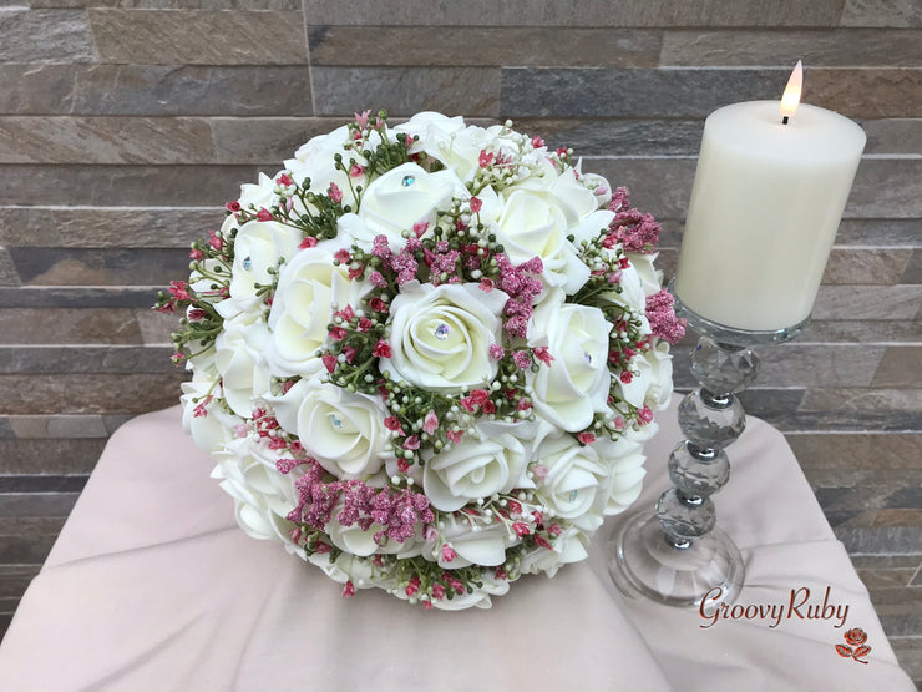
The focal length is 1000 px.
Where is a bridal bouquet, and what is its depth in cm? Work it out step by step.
Pixel: (425, 355)
Edge pixels: (175, 337), (668, 374)
Apparent size = √((668 − 175)² + (374 − 337)²) = 494 px
Physical size ≈ 21.4 cm
Distance = focal length × physical size / apparent size = 1000 × 21.4 / 494 = 43.3 cm
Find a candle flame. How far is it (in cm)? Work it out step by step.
Pixel: (793, 92)
Edge pixels: (784, 121), (800, 61)
Apparent size = √((800 − 784)² + (121 − 61)²) = 62 px
Physical size ≈ 2.7 cm
Distance = focal length × physical size / apparent size = 1000 × 2.7 / 62 = 43.5 cm
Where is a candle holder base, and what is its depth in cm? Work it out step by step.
Pixel: (673, 565)
Edge pixels: (608, 551), (743, 577)
Apparent size = √((743 − 608)² + (577 − 551)²) = 137 px
Physical size ≈ 7.7 cm
Distance = focal length × physical size / apparent size = 1000 × 7.7 / 137 = 56.2 cm
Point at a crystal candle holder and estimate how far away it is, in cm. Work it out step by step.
Pixel: (695, 475)
Edge pixels: (663, 602), (733, 328)
Apparent size = √((733 − 663)² + (602 − 328)²) = 283 px
Physical size ≈ 15.5 cm
Distance = focal length × physical size / apparent size = 1000 × 15.5 / 283 = 54.8 cm
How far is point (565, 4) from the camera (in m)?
0.547
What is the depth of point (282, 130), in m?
0.594
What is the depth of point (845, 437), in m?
0.756
